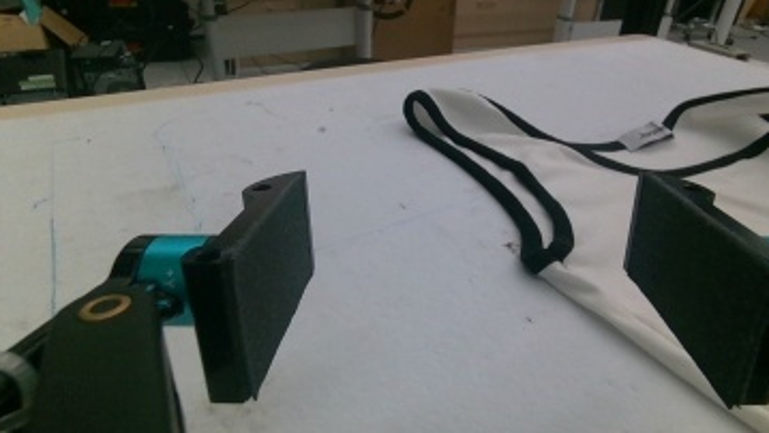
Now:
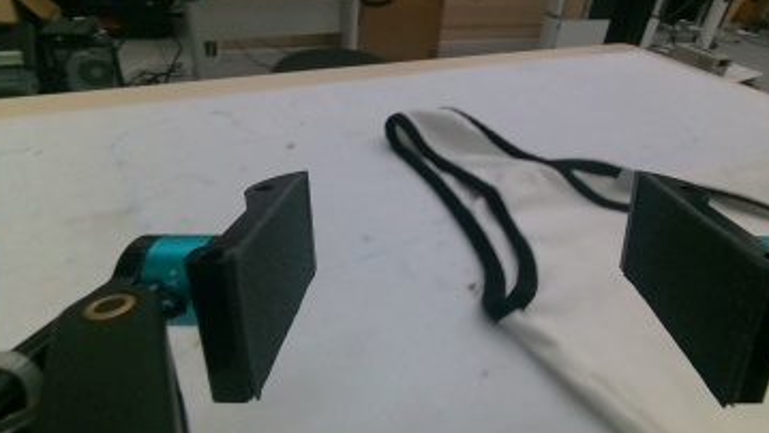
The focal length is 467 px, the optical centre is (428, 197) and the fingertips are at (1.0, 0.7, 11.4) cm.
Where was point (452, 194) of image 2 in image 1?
[479, 167]
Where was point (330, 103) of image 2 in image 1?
[356, 92]
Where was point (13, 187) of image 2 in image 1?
[68, 170]
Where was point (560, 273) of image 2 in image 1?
[595, 231]
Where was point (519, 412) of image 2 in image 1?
[566, 351]
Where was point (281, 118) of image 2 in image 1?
[311, 106]
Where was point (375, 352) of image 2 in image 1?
[420, 303]
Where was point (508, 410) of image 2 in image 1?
[555, 349]
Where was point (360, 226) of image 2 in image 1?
[395, 195]
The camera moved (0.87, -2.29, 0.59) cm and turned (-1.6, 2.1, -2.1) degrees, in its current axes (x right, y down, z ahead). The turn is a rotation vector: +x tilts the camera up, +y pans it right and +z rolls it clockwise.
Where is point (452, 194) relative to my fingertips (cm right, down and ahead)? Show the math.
Match in image 1: (479, 167)
Lens distortion: small
Without the rotation = (479, 167) rotated by (1.6, -2.1, 2.1) degrees = (463, 156)
Disparity in y = 156 - 194 = -38 px
Pixels from centre = 156 - 197 = -41 px
Depth = (focal length * move down - pixels from centre * move ahead) / disparity = (467 * (-2.29) - (-41) * 0.59) / (-38) = (-1069.43 - (-24.19)) / (-38) = -1045.24 / (-38) = 27.5 cm
Right of the camera = (x - centre x) * depth / focal length = (452 - 428) * 27.5 / 467 = 1.4 cm
Down from the camera = (y - centre y) * depth / focal length = (194 - 197) * 27.5 / 467 = -0.2 cm
From the fingertips = (right, down, depth) - fingertips = (1.4, -0.2, 27.5) - (1.0, 0.7, 11.4) = (0.4, -0.9, 16.1) cm
Between the fingers? no
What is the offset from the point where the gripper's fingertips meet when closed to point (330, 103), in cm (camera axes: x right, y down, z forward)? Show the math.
Match in image 1: (356, 92)
Lens distortion: small
Without the rotation = (356, 92) rotated by (1.6, -2.1, 2.1) degrees = (342, 75)
Disparity in y = 75 - 103 = -28 px
Pixels from centre = 75 - 197 = -122 px
Depth = (focal length * move down - pixels from centre * move ahead) / disparity = (467 * (-2.29) - (-122) * 0.59) / (-28) = (-1069.43 - (-71.98)) / (-28) = -997.45 / (-28) = 35.6 cm
Right of the camera = (x - centre x) * depth / focal length = (330 - 428) * 35.6 / 467 = -7.5 cm
Down from the camera = (y - centre y) * depth / focal length = (103 - 197) * 35.6 / 467 = -7.2 cm
From the fingertips = (right, down, depth) - fingertips = (-7.5, -7.2, 35.6) - (1.0, 0.7, 11.4) = (-8.5, -7.9, 24.2) cm
Between the fingers? no
